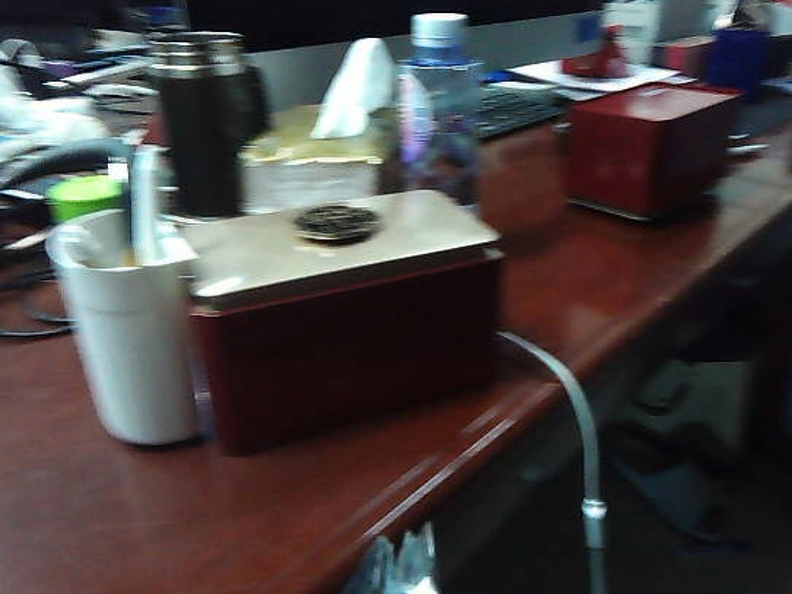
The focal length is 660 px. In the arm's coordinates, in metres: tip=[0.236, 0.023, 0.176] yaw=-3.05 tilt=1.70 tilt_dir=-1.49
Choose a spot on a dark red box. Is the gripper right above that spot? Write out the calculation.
Dark red box: at (347, 333)
Where the gripper would land: below the image
Offset right in the image ≈ -0.050 m
Offset up in the image ≈ 0.216 m
Image right, in the arm's axes = (cos(yaw), sin(yaw)) = (cos(-3.05), sin(-3.05)) = (-0.996, -0.091)
Image up, in the arm's axes = (-sin(yaw), cos(yaw)) = (0.091, -0.996)
Move = offset right × image right + offset up × image up = -0.050 × (-0.996, -0.091) + 0.216 × (0.091, -0.996) = (0.069, -0.211) m
Target = tip + move = (0.236, 0.023) + (0.069, -0.211) = (0.305, -0.188) m
Distance to move = √(0.069² + (-0.211)²) = 0.222 m
Lined up (within 0.02 m)? 0.222 ≥ 0.02, so no
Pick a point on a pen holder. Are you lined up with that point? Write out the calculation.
Pen holder: at (127, 333)
Where the gripper would land: below the image
Offset right in the image ≈ -0.146 m
Offset up in the image ≈ 0.194 m
Image right, in the arm's axes = (cos(yaw), sin(yaw)) = (cos(-3.05), sin(-3.05)) = (-0.996, -0.091)
Image up, in the arm's axes = (-sin(yaw), cos(yaw)) = (0.091, -0.996)
Move = offset right × image right + offset up × image up = -0.146 × (-0.996, -0.091) + 0.194 × (0.091, -0.996) = (0.163, -0.180) m
Target = tip + move = (0.236, 0.023) + (0.163, -0.180) = (0.399, -0.157) m
Distance to move = √(0.163² + (-0.180)²) = 0.243 m
Lined up (within 0.02 m)? 0.243 ≥ 0.02, so no
